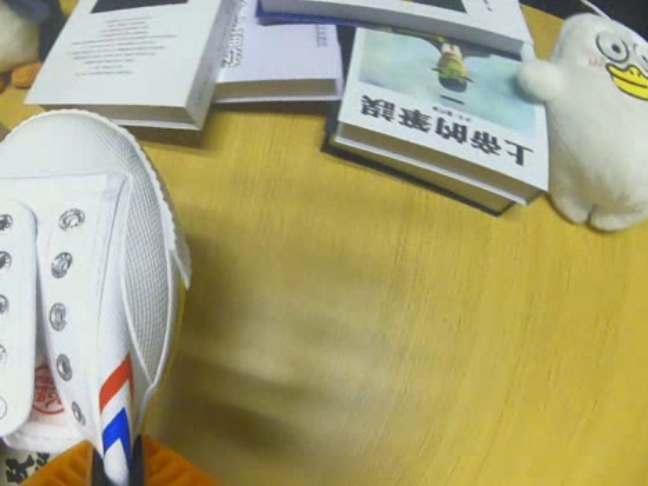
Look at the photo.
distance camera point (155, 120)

0.318 m

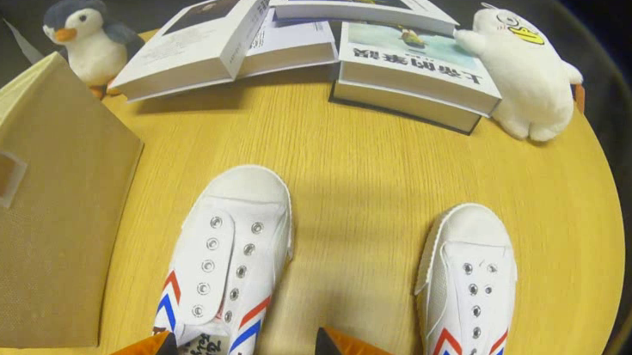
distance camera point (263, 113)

0.315 m

